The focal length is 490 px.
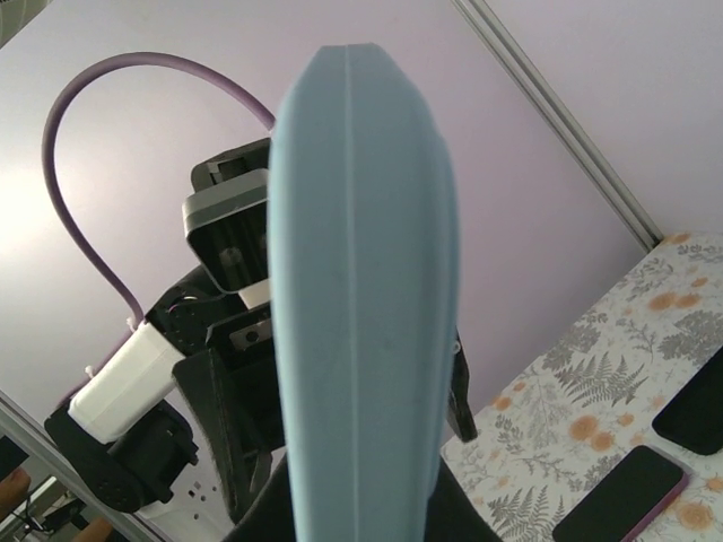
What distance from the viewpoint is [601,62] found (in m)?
0.70

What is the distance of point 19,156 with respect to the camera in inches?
29.48

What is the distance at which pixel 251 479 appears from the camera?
0.605 feet

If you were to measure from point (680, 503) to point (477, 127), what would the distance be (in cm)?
84.1

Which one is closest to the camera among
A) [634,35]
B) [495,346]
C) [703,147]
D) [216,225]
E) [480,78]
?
[216,225]

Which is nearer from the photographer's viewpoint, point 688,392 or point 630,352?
point 688,392

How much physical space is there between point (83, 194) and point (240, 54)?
33.6 centimetres

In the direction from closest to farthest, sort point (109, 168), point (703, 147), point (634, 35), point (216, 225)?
point (216, 225), point (634, 35), point (703, 147), point (109, 168)

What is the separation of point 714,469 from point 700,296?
0.28 meters

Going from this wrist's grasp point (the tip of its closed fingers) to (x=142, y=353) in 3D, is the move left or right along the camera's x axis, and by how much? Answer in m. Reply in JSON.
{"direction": "left", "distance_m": 0.171}

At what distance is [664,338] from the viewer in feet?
2.16

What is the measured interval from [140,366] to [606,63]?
71.3 cm

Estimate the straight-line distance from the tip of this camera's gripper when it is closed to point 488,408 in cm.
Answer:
78.7

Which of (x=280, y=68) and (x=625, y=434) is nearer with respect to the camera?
(x=625, y=434)

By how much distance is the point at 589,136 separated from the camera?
84.4 centimetres

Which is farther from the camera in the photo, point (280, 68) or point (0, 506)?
point (0, 506)

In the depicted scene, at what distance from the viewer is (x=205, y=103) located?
0.78 metres

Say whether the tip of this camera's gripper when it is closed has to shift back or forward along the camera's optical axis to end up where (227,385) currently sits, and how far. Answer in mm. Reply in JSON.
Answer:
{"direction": "forward", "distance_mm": 115}

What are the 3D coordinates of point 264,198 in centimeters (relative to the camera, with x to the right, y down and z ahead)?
(-3.9, -2.9, 19.5)

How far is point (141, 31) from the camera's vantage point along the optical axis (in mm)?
751

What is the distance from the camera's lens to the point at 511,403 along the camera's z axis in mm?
786

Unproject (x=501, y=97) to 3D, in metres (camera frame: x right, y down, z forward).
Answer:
(0.241, -0.300, 0.839)

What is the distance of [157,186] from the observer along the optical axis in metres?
0.78

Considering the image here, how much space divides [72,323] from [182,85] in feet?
1.40

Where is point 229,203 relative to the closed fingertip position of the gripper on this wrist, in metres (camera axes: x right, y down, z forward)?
(-0.054, -0.062, 0.100)

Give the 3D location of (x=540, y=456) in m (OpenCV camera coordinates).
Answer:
(0.241, 0.250, 0.649)

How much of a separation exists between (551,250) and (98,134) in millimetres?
789
